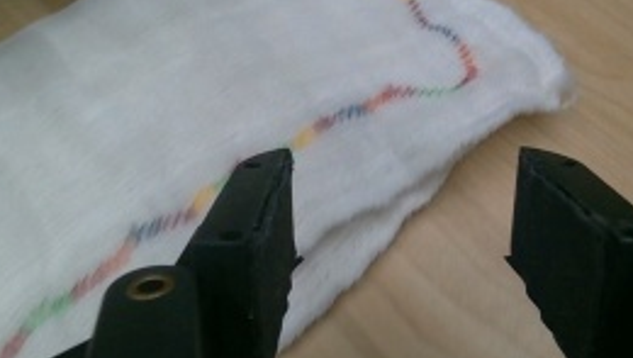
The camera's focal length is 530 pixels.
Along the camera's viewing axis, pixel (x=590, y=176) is 8.4 centimeters out.
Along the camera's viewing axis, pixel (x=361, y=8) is 20.8 centimeters out.
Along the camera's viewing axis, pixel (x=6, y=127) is 18.5 centimeters out.
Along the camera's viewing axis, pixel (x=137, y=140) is 17.8 centimeters out.
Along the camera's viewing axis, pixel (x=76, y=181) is 17.4 centimeters out.
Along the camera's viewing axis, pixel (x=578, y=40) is 20.2 centimeters out.
